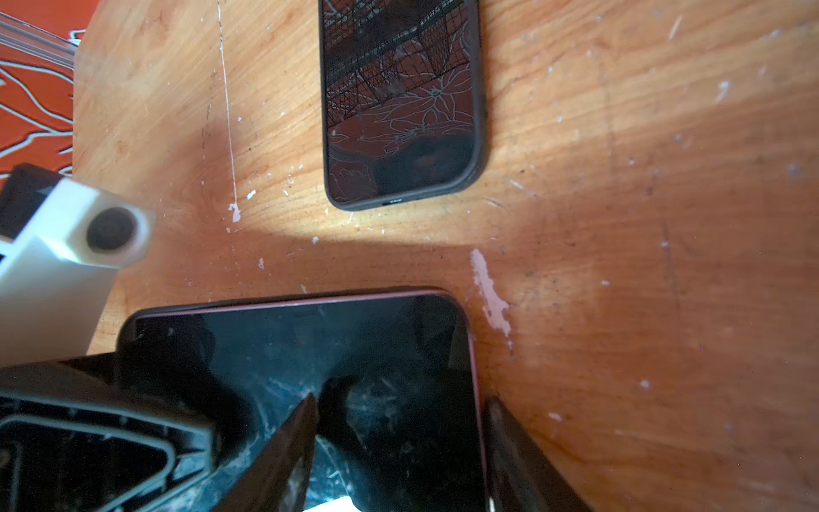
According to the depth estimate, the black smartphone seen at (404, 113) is 10.8 cm from the camera.
